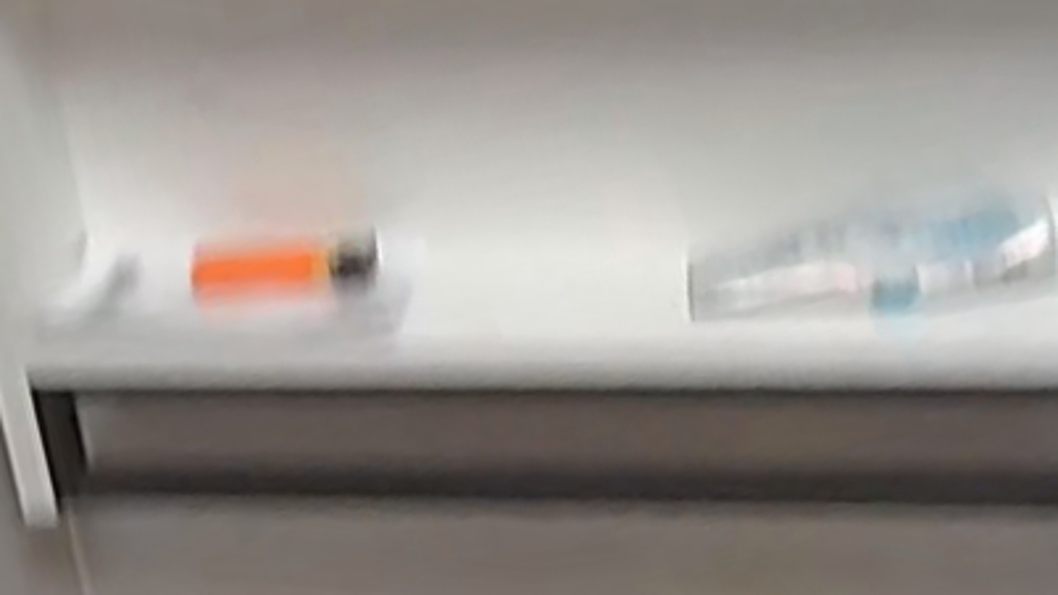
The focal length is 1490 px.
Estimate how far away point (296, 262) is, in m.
0.66
